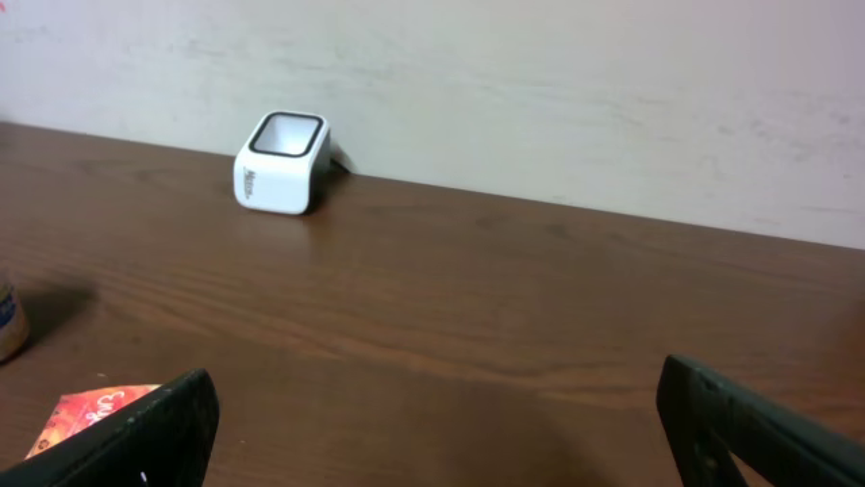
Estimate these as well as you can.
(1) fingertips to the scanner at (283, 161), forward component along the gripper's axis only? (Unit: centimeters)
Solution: 39.7 centimeters
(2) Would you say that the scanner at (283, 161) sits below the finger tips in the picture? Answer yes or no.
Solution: no
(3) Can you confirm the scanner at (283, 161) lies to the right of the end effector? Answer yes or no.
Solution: no
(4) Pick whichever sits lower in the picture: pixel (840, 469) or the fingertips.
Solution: pixel (840, 469)
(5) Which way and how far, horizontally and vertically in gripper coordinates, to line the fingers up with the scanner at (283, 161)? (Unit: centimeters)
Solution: left by 16.1 centimeters and down by 4.7 centimeters
